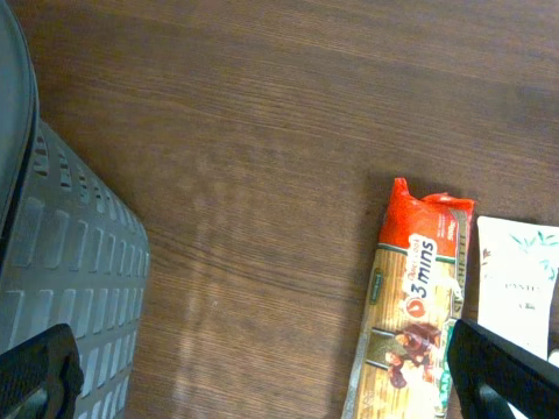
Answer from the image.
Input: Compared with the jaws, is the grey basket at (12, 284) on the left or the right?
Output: Left, no doubt.
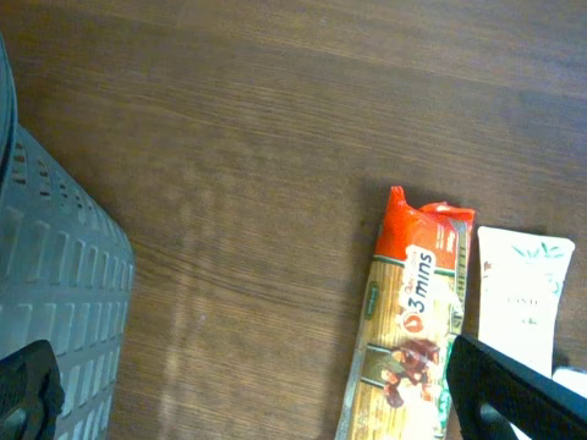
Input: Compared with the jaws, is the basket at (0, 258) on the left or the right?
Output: Left, no doubt.
